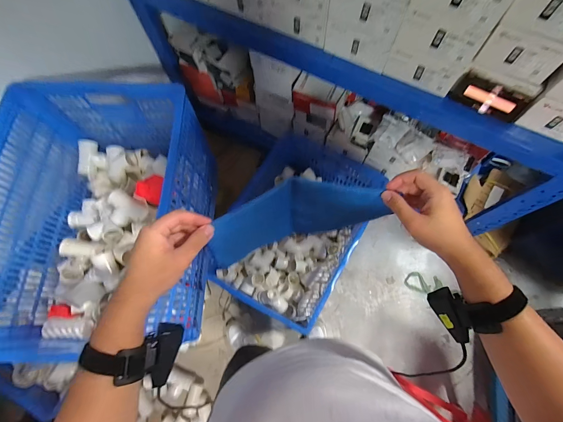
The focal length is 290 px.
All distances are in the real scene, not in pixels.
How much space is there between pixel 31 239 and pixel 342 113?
1.083 metres

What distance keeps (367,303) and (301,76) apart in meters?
1.007

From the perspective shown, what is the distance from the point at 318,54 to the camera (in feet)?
2.728

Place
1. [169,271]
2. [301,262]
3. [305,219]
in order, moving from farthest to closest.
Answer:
[301,262], [305,219], [169,271]

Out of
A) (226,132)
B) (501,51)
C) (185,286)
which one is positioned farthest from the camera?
(226,132)

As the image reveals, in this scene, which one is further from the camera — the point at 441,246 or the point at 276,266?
the point at 276,266

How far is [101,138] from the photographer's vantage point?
3.263 ft

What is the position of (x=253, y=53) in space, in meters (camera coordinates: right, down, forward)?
(-0.093, -0.529, 0.986)

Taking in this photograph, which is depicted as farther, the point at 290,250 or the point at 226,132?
the point at 226,132

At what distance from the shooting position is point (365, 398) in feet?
0.967

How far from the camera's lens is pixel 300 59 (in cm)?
89.1

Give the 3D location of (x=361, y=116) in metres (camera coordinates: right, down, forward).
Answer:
(0.322, -0.375, 1.142)

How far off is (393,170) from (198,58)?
0.846 metres

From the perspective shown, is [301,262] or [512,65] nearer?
[512,65]

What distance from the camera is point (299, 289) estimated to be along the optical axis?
114.9 cm

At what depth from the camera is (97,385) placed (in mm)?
304

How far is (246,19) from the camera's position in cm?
84.7

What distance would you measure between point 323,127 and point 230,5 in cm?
51.8

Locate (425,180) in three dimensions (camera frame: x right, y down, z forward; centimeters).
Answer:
(18.1, -3.8, 35.5)

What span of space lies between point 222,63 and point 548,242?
1556mm

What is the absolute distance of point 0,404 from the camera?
1.041 m

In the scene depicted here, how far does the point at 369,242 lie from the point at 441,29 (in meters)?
0.938

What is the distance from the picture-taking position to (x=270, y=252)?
49.13 inches
